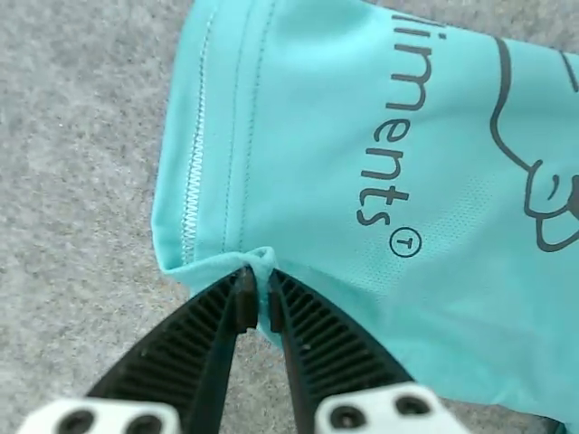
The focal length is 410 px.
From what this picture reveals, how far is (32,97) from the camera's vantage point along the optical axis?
0.484ft

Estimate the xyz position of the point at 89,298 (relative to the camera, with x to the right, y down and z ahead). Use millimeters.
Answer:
(-79, 35, 171)

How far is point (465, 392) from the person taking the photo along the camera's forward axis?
0.552 feet

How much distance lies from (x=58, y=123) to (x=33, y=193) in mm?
29

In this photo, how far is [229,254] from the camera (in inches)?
5.41

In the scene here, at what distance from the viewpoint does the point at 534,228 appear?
15.0cm

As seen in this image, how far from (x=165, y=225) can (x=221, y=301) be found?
0.157 ft

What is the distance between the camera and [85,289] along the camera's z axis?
17.0cm

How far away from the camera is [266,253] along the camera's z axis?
138 millimetres

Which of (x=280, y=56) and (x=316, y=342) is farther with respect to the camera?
(x=280, y=56)

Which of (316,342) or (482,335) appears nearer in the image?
(316,342)

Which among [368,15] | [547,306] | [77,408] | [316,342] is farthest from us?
[547,306]

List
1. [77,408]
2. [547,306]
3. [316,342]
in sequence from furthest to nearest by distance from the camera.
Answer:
[547,306]
[316,342]
[77,408]

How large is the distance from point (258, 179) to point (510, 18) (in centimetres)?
10.5

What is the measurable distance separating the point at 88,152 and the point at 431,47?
12.5 cm

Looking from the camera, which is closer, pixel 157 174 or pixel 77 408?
pixel 77 408

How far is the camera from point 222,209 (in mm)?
147

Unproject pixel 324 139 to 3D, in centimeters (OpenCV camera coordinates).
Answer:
(1.5, -2.5, 14.0)

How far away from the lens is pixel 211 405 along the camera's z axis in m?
0.090

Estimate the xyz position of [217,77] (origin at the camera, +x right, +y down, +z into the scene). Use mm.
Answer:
(-21, -45, 136)

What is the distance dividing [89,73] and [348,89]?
0.091 meters

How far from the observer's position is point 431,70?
0.132 meters

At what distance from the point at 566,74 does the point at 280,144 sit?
95mm
